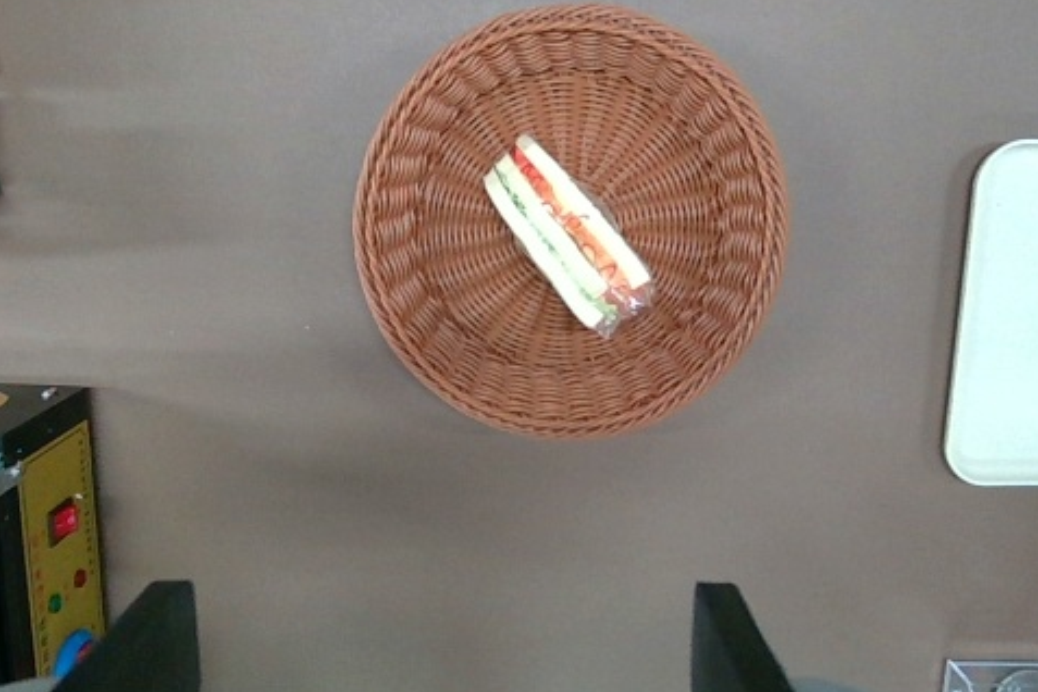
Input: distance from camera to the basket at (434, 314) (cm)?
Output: 61.8 centimeters
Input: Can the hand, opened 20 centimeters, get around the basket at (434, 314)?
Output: no
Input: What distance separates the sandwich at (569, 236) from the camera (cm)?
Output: 53.2 centimeters
